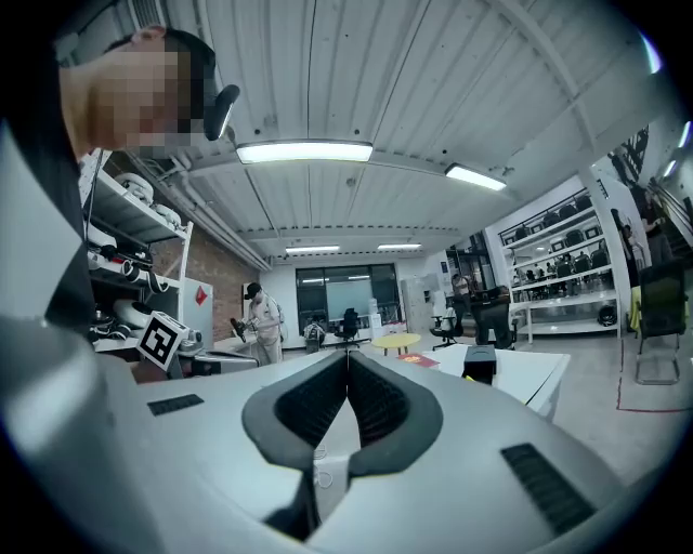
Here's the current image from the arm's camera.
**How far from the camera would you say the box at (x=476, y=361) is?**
Around 22.8 in

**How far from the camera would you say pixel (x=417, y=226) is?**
Around 152.3 in

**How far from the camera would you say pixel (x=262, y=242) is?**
Around 150.3 in

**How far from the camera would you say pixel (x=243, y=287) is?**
Around 143.2 in

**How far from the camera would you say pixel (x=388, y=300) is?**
Around 211.5 in

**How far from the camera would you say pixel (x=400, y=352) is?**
Around 77.8 in

